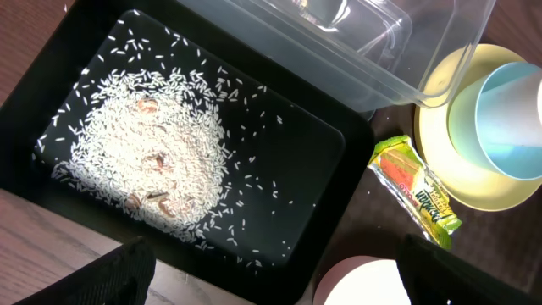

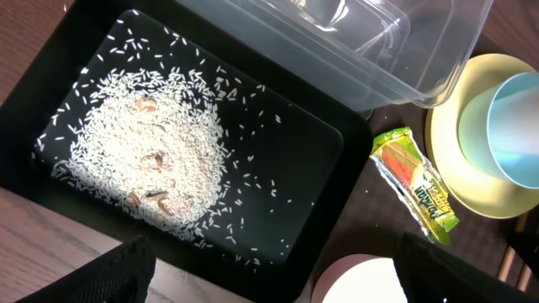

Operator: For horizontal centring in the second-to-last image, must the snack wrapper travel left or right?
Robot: left
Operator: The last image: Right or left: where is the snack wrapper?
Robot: right
